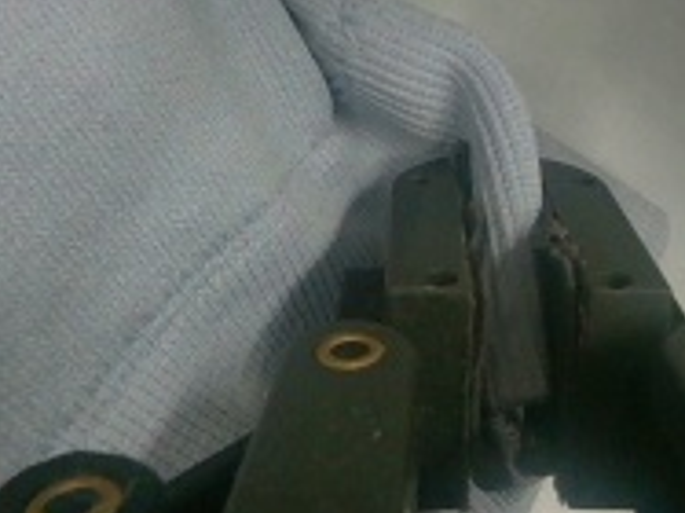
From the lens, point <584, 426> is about 0.081 metres away.
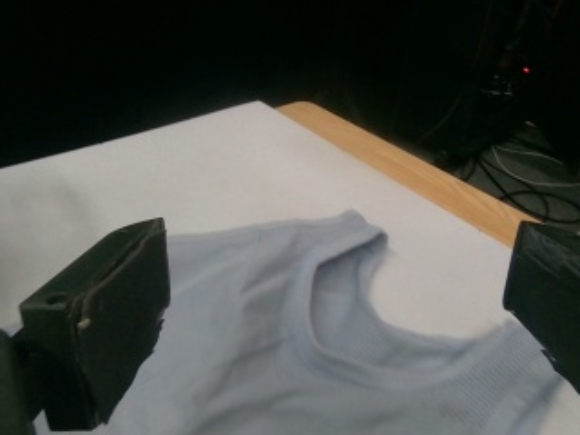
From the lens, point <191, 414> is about 0.216 metres away.
